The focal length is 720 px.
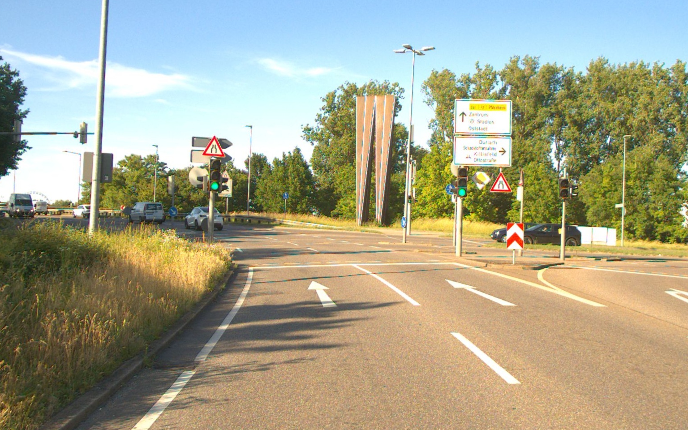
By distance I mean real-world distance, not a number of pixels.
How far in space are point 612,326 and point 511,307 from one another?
223cm

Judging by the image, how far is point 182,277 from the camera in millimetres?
12541

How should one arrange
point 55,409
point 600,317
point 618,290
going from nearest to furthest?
point 55,409, point 600,317, point 618,290

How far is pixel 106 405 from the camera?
5971mm

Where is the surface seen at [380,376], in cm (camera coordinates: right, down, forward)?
(36, 151, 707)

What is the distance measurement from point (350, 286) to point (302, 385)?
9.45 meters

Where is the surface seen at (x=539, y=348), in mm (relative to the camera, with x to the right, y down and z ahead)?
(2375, 1541, 8740)

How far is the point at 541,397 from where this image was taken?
245 inches

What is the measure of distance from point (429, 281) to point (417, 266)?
4.14 metres

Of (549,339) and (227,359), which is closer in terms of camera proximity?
(227,359)

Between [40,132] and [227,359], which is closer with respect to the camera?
[227,359]

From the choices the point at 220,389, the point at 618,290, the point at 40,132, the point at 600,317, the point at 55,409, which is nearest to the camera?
the point at 55,409

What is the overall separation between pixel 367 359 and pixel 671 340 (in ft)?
14.3

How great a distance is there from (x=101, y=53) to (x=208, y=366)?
376 inches

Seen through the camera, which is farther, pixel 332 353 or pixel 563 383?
pixel 332 353

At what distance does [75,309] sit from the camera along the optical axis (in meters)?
7.69

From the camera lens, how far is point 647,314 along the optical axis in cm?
1213

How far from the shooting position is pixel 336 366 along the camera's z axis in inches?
299

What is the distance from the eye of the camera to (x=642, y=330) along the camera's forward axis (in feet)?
33.9

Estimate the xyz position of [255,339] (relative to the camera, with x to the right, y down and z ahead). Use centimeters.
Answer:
(-115, 154, 937)

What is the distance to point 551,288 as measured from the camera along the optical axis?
16.0 meters

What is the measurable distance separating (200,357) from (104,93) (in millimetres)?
8759

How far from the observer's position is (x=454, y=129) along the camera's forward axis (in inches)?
1092
